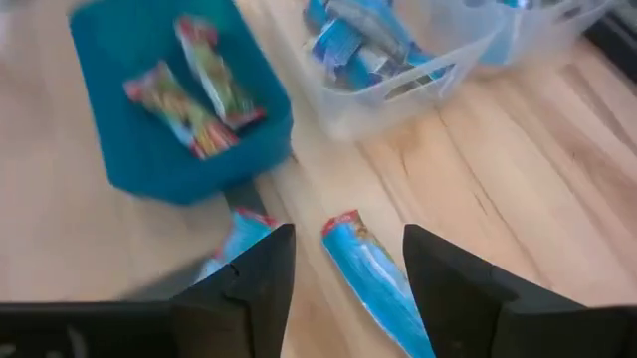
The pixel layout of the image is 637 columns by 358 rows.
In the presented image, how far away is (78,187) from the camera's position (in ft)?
0.933

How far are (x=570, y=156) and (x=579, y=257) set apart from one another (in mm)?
84

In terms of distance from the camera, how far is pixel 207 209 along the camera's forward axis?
266 mm

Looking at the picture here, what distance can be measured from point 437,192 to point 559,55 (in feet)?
0.611

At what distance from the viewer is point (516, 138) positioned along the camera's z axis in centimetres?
27.5

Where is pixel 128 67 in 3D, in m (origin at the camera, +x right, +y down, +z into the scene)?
(-0.183, -0.109, 0.307)

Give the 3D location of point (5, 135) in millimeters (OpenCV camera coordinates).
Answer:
(-305, -44, 310)

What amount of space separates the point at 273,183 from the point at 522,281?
22.1 cm

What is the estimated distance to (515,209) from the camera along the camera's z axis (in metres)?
0.253

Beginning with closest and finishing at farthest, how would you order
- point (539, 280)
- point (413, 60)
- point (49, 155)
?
point (539, 280)
point (413, 60)
point (49, 155)

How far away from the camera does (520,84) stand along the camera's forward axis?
0.962 ft

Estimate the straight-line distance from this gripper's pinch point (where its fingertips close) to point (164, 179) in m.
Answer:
0.147

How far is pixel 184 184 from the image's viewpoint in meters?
0.220

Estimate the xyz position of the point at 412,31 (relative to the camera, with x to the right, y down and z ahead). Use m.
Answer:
(0.092, -0.149, 0.320)

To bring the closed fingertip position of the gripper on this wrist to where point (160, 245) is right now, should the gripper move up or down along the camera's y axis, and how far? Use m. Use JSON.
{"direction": "down", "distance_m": 0.033}

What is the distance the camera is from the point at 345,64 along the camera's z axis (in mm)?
267

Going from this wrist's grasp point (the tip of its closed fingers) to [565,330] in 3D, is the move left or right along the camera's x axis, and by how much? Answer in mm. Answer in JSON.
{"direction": "right", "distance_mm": 24}

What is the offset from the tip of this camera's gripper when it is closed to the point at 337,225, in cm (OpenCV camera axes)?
(0.2, 1.4, 12.9)

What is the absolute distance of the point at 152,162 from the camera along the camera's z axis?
0.265m

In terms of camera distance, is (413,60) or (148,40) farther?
(148,40)

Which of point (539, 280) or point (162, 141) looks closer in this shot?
point (539, 280)

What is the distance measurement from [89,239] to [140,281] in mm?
62

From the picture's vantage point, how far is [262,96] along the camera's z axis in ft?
0.970

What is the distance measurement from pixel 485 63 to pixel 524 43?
0.032 m

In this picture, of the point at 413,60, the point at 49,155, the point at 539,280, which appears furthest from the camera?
the point at 49,155

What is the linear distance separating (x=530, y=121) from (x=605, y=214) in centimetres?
9.2

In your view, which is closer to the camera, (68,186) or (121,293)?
(121,293)
